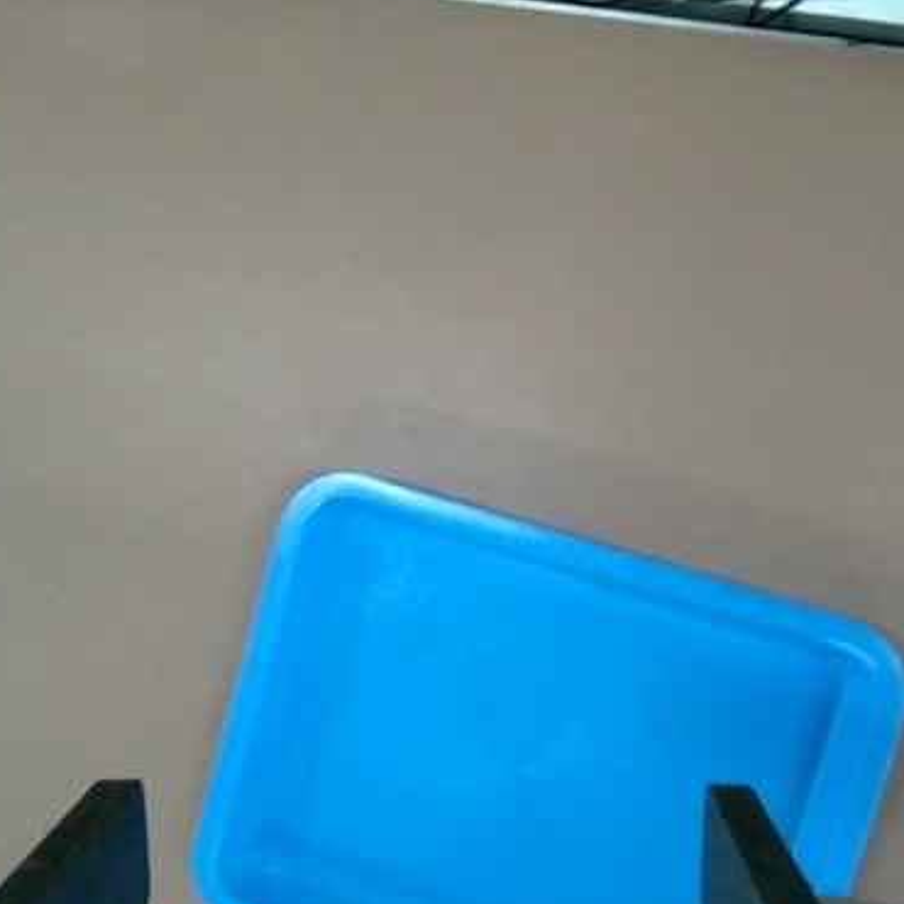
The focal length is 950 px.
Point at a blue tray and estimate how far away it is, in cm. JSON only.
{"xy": [489, 709], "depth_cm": 52.3}
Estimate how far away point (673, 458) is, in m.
0.508
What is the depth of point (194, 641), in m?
0.558
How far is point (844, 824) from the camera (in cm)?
46.2
